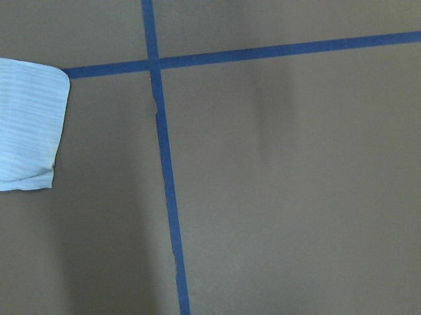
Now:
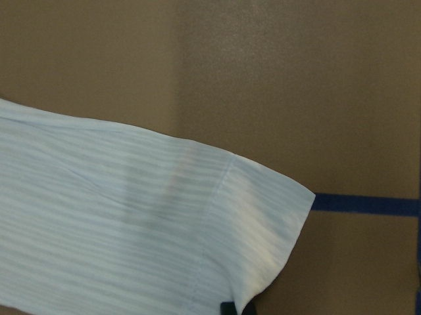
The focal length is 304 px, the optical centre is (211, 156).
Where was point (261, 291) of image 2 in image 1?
[58, 136]
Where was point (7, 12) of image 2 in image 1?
out of view
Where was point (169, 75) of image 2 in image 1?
out of view
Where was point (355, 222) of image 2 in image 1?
[109, 84]
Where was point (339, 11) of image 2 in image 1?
out of view
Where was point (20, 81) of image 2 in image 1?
out of view
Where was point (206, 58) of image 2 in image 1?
out of view
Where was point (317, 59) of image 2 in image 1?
out of view
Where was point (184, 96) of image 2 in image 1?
out of view
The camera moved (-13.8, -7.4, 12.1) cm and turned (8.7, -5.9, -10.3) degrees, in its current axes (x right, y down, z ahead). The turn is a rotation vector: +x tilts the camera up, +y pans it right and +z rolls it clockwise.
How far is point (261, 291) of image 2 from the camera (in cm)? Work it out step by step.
Same point in image 1: (58, 136)
Lens distortion: small
Corrected for the turn = (58, 136) rotated by (-8.7, 5.9, 10.3) degrees = (98, 159)
Parallax in x = 98 - 261 = -163 px
Pixels from centre = 98 - 211 = -113 px
Depth = (focal length × move right - pixels from centre × move ahead) / parallax = (304 × (-13.8) - (-113) × 12.1) / (-163) = (-4195.2 - (-1367.3)) / (-163) = -2827.9 / (-163) = 17.3 cm
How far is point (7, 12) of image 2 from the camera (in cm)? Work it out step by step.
Same point in image 1: out of view, so can't triangulate
Estimated depth ≈ 19.6 cm
